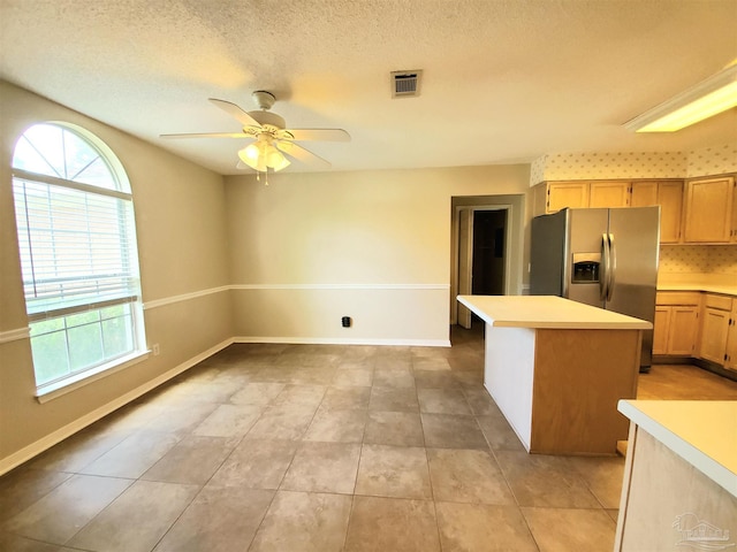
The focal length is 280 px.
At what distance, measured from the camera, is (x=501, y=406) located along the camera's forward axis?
2377mm

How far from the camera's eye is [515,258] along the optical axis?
3.98 metres

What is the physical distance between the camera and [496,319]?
5.76ft

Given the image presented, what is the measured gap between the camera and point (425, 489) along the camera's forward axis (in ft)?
5.32

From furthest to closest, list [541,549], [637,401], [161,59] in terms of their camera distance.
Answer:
1. [161,59]
2. [541,549]
3. [637,401]

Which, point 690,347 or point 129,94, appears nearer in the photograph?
point 129,94

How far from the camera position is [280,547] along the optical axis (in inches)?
51.6

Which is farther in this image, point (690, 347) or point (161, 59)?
point (690, 347)

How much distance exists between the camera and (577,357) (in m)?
1.81

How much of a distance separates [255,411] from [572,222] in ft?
11.9

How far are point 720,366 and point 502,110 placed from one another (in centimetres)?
358

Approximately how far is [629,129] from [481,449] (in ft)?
10.00

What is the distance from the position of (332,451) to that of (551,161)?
377cm

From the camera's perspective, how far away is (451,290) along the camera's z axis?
4.80 metres

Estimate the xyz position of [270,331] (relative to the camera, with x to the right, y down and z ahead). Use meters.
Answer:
(-1.51, 0.85, 4.30)

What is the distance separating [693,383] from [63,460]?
540 centimetres

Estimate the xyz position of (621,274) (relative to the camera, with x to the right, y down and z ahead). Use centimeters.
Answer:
(265, -2, 295)

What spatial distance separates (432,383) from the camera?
2908mm

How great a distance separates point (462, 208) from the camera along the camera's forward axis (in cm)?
451

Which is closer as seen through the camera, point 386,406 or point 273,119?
point 273,119

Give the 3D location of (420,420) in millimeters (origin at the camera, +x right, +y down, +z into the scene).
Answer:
(425, 1172, 2281)

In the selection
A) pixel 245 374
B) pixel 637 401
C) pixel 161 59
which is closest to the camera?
pixel 637 401

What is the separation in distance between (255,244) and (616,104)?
420 cm
